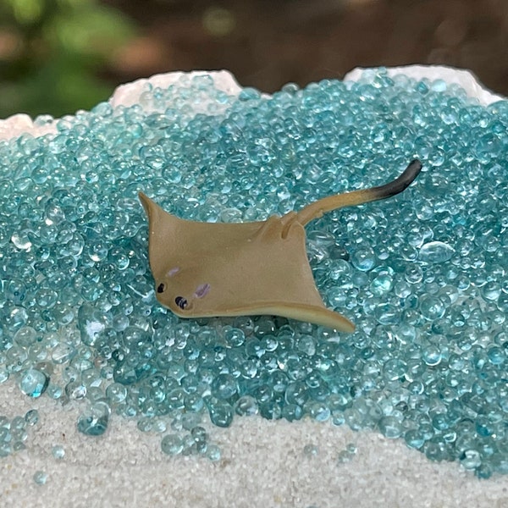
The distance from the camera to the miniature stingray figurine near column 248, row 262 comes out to 11.4 cm.
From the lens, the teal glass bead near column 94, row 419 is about 11.2 cm away.
